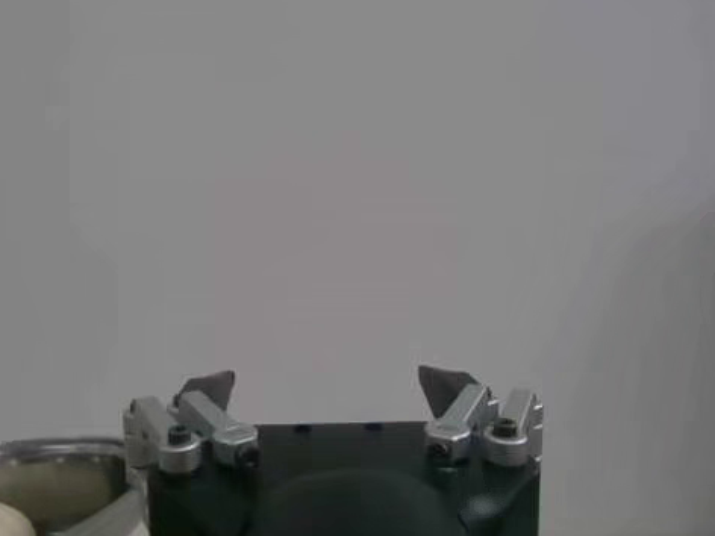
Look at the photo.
(1) Guess how far point (349,358) is from the lens. (Unit: cm) Just the number.
Solution: 58.1
(2) What's the depth to point (212,40) in cm? Just the number.
Solution: 59.4
(3) how far away is point (603,190) from the camera in this shot
(Unit: cm) Just the number.
Solution: 56.7
(4) Relative to point (441,468), how far back does point (267,82) sit in cm? Just the number.
Solution: 44.0
(5) Tell me the distance from the viewpoint to point (606,61). (Unit: cm) Just the number.
Solution: 56.9
